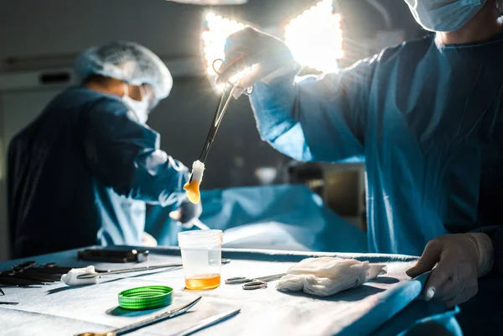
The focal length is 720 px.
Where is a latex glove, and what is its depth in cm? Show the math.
Pixel: (454, 266)
Edges: (423, 292), (489, 238)
Size in pixels = √((489 − 423)² + (292 − 238)²) = 85 px
Physical size ≈ 12.7 cm
Depth = focal length × physical size ÷ size in pixels = 720 × 12.7 ÷ 85 = 107.6 cm
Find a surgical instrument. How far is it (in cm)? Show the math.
Pixel: (136, 269)
Edges: (77, 275), (230, 260)
Size in pixels = √((230 − 77)² + (275 − 260)²) = 154 px
Physical size ≈ 24.6 cm
Depth = focal length × physical size ÷ size in pixels = 720 × 24.6 ÷ 154 = 115.0 cm
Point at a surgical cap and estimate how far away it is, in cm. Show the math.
Pixel: (126, 65)
Edges: (79, 55), (172, 77)
Size in pixels = √((172 − 79)² + (77 − 55)²) = 96 px
Physical size ≈ 27.2 cm
Depth = focal length × physical size ÷ size in pixels = 720 × 27.2 ÷ 96 = 204.0 cm
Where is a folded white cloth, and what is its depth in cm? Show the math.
Pixel: (329, 275)
Edges: (277, 282), (386, 269)
Size in pixels = √((386 − 277)² + (282 − 269)²) = 110 px
Physical size ≈ 15.4 cm
Depth = focal length × physical size ÷ size in pixels = 720 × 15.4 ÷ 110 = 100.8 cm
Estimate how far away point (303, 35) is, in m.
2.11
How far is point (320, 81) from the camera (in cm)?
158.5
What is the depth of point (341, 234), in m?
2.06
